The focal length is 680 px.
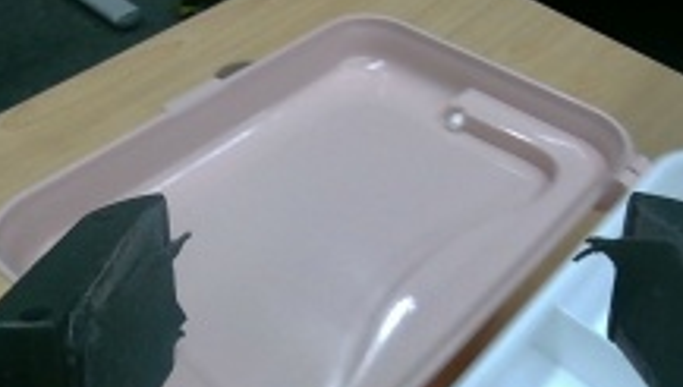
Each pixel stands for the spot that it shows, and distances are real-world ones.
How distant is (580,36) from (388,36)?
0.268 m

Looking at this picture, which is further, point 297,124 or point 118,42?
point 118,42

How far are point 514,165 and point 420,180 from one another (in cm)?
4.4

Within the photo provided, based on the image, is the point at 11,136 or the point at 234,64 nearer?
the point at 11,136

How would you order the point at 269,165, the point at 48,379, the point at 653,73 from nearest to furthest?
the point at 48,379, the point at 269,165, the point at 653,73

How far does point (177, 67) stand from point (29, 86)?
1.110 metres

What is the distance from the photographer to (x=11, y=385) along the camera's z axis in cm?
7.3

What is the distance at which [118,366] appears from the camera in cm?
8.2

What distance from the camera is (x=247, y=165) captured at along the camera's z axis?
0.319 meters

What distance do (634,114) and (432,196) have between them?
0.263 m

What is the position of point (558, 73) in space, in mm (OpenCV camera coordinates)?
(163, -89, 518)

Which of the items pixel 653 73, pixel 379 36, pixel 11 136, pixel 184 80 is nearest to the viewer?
pixel 379 36

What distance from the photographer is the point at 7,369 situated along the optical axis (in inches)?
2.86

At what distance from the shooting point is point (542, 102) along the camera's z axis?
31.3 cm

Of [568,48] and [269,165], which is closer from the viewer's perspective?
[269,165]

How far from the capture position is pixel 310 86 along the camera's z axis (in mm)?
349

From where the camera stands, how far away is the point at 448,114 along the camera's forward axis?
332 millimetres

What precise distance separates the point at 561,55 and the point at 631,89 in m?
0.059

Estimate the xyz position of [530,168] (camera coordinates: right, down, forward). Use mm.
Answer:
(85, -11, 309)

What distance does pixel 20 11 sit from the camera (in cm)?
161.4

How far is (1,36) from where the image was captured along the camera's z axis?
1547 millimetres

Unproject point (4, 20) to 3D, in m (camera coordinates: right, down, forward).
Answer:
(-0.763, -0.390, 1.584)

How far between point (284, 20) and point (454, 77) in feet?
0.756
